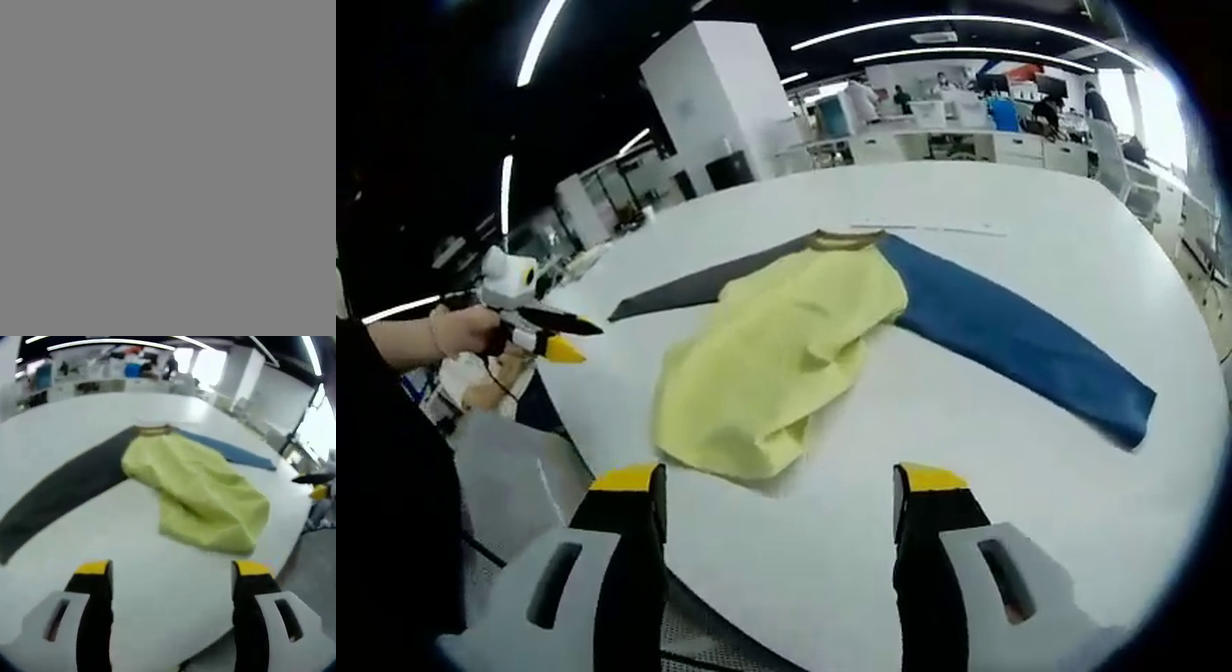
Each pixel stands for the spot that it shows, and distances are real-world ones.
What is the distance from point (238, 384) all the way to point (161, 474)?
4581 millimetres

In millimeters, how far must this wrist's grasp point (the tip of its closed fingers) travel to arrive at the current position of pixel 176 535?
99

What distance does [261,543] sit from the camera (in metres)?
0.251

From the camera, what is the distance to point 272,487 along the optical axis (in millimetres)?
398

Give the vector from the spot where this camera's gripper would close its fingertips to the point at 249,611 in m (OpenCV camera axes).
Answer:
(0.044, 0.011, -0.070)

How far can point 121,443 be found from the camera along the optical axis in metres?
0.348

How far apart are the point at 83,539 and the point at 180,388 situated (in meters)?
2.682

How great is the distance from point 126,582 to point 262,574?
0.157m

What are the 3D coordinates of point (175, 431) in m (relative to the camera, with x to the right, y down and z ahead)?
(0.024, -0.242, 0.452)

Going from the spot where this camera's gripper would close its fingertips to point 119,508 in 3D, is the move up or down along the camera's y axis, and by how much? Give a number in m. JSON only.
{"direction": "up", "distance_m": 0.040}

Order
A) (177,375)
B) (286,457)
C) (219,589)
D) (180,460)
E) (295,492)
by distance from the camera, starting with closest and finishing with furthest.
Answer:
(219,589)
(180,460)
(295,492)
(177,375)
(286,457)

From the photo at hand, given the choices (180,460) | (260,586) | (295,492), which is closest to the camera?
(260,586)

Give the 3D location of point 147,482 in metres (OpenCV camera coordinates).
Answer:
(-0.039, -0.041, 0.277)

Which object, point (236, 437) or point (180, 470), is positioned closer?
point (180, 470)

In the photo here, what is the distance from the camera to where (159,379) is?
1800 millimetres

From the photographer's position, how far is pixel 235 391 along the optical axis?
3.007m

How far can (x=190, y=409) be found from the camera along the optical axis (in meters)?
0.713

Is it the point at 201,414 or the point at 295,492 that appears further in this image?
the point at 201,414

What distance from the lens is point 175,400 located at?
0.811 metres

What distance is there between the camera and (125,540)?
205 mm

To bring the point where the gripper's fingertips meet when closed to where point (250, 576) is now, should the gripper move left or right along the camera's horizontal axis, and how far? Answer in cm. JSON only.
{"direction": "right", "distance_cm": 5.5}

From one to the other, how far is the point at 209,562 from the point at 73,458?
34.8cm

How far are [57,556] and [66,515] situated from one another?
0.070m

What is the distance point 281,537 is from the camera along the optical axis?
0.273 m

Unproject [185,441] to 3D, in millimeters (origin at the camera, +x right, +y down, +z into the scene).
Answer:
(53, -184, 416)

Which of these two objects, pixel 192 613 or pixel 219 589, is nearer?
pixel 192 613

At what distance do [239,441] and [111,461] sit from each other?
1.772 ft
